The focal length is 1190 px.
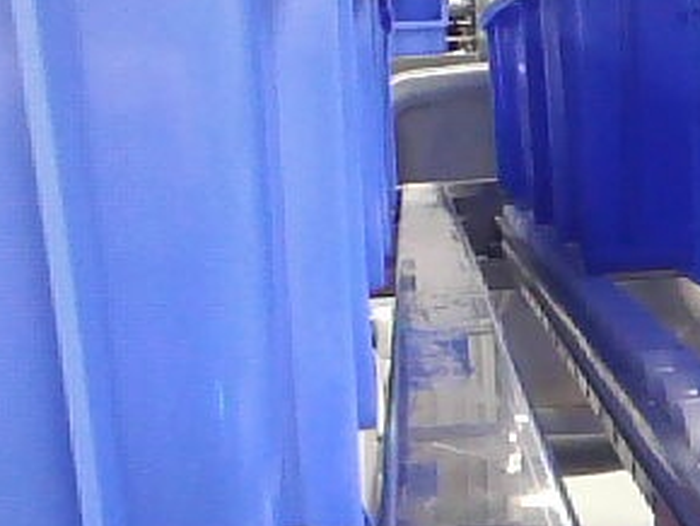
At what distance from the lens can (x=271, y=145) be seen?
0.724 ft

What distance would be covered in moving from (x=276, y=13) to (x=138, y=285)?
63 millimetres

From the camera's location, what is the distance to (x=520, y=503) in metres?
0.315

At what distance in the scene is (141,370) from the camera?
195 mm

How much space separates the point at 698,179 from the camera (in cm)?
59.2

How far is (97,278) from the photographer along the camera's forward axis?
186mm

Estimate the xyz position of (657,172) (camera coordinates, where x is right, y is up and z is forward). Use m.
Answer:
(0.163, 0.048, 0.627)

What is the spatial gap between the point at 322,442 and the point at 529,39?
0.540 m

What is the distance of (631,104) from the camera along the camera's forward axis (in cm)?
63.3

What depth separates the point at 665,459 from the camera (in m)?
0.386

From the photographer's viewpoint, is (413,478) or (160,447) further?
(413,478)

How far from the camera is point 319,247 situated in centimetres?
23.8

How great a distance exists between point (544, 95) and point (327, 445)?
0.512m

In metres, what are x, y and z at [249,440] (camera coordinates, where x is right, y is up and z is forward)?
(-0.017, -0.030, 0.204)

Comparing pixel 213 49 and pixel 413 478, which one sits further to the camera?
pixel 413 478

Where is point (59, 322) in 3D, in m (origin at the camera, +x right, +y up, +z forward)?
(-0.044, -0.009, 0.183)

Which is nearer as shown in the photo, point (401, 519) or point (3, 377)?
point (3, 377)

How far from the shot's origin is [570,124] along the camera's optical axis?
656mm

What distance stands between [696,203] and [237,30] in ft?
1.495

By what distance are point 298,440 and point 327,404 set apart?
0.039 feet

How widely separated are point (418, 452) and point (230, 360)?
0.542 feet
